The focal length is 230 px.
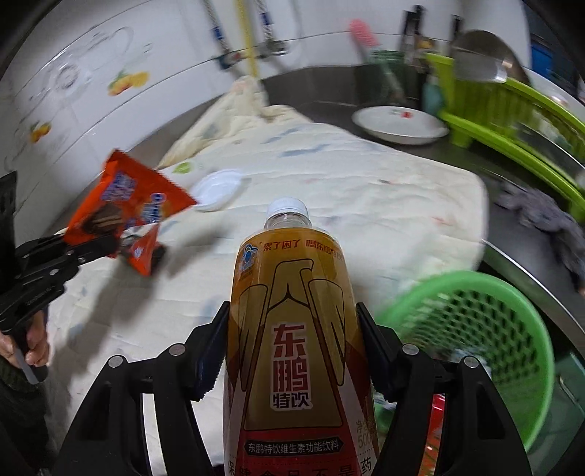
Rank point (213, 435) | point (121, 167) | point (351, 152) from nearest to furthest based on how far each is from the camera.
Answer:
1. point (121, 167)
2. point (213, 435)
3. point (351, 152)

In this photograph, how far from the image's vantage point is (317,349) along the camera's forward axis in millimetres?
75

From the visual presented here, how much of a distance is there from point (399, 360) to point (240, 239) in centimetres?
22.1

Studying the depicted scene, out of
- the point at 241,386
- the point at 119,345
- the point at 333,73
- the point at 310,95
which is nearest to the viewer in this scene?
the point at 241,386

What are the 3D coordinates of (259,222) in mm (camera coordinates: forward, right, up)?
(269, -39, 32)

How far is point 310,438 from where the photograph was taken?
52 millimetres

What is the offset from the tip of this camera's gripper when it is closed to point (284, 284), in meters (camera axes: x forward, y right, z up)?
(-0.039, -0.004, 0.022)

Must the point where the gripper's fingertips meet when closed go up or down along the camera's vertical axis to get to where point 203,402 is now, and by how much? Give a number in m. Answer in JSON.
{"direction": "down", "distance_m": 0.096}

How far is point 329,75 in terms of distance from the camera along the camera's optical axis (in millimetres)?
494

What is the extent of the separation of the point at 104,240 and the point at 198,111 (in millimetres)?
435

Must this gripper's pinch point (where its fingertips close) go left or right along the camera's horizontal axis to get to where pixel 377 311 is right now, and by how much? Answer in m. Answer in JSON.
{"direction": "right", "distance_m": 0.076}

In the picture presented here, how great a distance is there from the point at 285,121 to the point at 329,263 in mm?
488

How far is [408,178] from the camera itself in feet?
0.85

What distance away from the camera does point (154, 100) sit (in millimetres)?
360

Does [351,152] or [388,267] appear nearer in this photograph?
[388,267]

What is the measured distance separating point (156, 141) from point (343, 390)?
1.848 ft

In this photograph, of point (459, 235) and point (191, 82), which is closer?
point (459, 235)

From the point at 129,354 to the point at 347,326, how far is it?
0.824 ft

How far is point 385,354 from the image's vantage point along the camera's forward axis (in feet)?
0.23

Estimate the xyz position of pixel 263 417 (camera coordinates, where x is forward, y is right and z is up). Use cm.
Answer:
(5.9, -0.9, -5.5)

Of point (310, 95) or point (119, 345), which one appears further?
point (310, 95)

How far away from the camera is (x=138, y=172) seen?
4.56 inches

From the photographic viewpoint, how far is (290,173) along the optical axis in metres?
0.32

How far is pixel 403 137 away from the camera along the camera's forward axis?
0.31 m

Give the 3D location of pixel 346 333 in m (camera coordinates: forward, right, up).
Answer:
(0.081, 0.021, -0.033)

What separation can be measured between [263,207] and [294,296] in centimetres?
21.4

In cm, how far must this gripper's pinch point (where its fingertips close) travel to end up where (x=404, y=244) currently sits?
13.9
